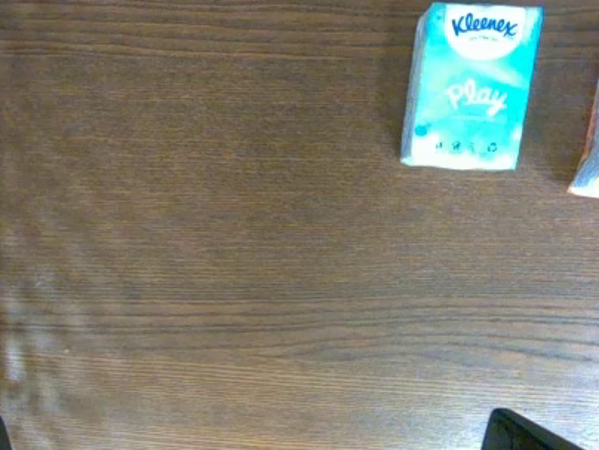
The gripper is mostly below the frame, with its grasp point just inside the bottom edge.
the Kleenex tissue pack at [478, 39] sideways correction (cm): 10.8 to the right
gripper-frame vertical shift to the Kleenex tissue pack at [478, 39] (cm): 7.0 up
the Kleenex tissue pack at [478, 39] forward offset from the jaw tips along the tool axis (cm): 18.1
